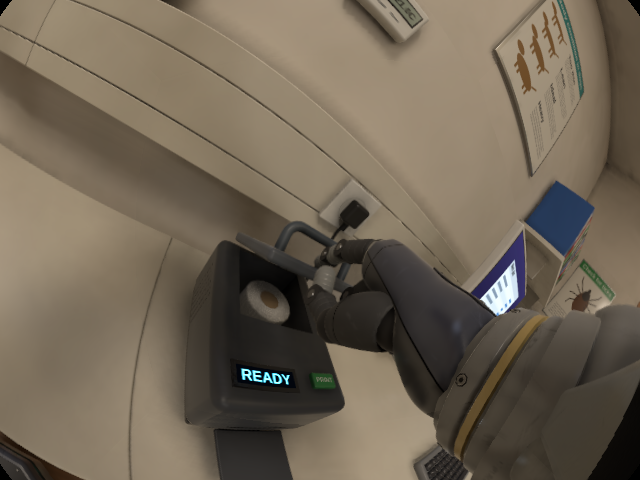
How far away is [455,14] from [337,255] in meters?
0.561

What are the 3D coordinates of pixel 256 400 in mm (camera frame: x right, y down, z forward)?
(-47, 118, 140)

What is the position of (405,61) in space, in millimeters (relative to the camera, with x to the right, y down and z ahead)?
(160, -335, 332)

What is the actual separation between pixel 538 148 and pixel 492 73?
0.391m

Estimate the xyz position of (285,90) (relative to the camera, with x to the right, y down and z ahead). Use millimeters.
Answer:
(-46, -198, 267)

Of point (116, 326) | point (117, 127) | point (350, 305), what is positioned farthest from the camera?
point (117, 127)

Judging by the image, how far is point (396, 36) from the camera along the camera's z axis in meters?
0.284

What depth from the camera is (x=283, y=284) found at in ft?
1.066

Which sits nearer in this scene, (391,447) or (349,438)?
(349,438)

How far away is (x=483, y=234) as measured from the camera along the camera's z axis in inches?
28.22

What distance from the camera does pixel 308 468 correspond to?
7.60 inches

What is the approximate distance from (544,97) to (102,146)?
3.832ft

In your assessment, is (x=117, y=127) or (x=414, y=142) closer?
(x=117, y=127)

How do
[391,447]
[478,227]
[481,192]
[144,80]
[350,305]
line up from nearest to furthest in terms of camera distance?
[350,305] < [144,80] < [391,447] < [481,192] < [478,227]

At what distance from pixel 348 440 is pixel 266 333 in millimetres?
245

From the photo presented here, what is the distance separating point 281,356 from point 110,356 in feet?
0.597

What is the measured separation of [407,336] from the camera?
75mm

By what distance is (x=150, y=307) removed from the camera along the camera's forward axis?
22.9 centimetres

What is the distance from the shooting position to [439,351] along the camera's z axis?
0.205 feet

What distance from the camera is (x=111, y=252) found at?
22.8 cm

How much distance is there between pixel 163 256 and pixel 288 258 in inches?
9.41

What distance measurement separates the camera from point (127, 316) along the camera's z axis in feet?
0.642
